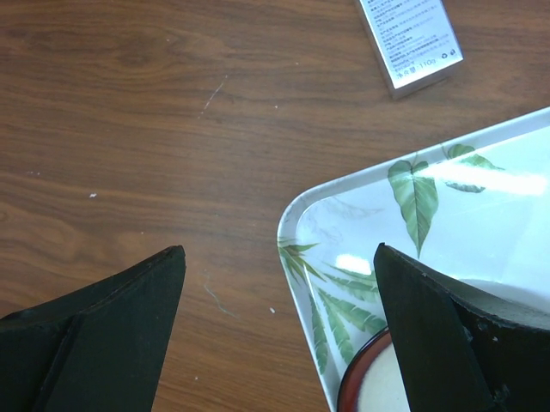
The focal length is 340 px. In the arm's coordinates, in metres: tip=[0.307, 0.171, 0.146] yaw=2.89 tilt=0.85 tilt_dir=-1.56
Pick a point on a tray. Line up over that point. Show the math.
Tray: pixel (461, 203)
Spot straight below the gripper: (324, 223)
Error right in the image: about 0.100 m
Error up in the image: about 0.017 m
Image right, in the arm's axes = (cos(yaw), sin(yaw)) = (cos(2.89), sin(2.89)) = (-0.969, 0.249)
Image up, in the arm's axes = (-sin(yaw), cos(yaw)) = (-0.249, -0.969)
Move = error right * image right + error up * image up = 0.100 * (-0.969, 0.249) + 0.017 * (-0.249, -0.969) = (-0.101, 0.008) m
Target = tip + move = (0.307, 0.171) + (-0.101, 0.008) = (0.206, 0.179) m
Length of the move = sqrt((-0.101)^2 + 0.008^2) = 0.101 m
Already lined up (within 0.02 m)? 0.101 >= 0.02, so no
